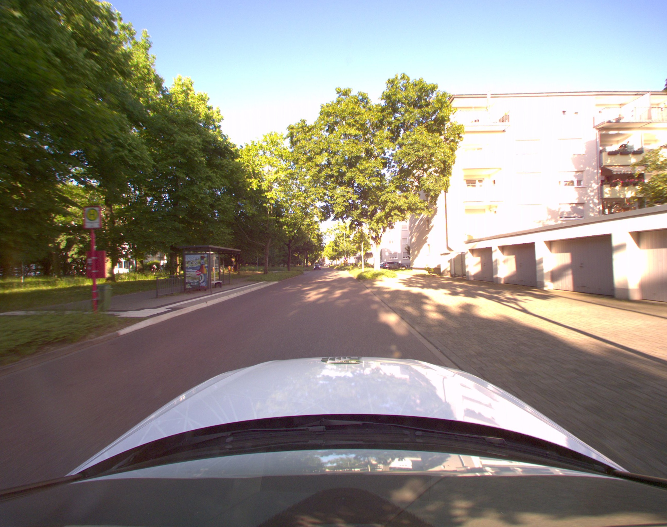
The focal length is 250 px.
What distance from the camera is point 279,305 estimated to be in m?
8.95

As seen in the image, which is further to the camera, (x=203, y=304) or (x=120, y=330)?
(x=203, y=304)

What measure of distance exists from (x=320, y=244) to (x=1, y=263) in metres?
56.9

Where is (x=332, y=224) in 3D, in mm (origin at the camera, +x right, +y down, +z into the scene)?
(-1568, -10221, 68315)

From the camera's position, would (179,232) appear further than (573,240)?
Yes

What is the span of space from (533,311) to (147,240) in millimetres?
19338

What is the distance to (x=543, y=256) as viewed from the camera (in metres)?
9.99

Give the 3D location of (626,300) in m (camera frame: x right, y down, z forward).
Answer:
(8.00, 1.05, 6.92)

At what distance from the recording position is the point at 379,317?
6848 mm

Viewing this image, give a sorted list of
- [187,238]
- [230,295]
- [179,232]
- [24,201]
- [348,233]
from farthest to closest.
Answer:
[348,233] > [187,238] > [179,232] > [230,295] > [24,201]

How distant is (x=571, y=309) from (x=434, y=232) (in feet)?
66.8

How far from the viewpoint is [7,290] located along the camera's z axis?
14.2m

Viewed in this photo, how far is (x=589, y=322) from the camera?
5126mm

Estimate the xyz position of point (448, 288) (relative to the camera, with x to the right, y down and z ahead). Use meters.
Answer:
(5.19, 1.24, 11.79)

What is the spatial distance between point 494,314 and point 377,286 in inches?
350

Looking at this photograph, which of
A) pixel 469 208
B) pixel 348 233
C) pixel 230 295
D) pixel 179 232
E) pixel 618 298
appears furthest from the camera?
pixel 348 233

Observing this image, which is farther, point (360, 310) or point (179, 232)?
point (179, 232)

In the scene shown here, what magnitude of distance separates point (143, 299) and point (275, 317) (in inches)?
280

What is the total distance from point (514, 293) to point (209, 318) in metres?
10.7

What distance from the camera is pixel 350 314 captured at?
7225 millimetres

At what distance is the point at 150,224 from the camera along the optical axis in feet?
52.3

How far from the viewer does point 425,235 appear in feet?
92.9

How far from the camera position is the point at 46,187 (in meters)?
8.80
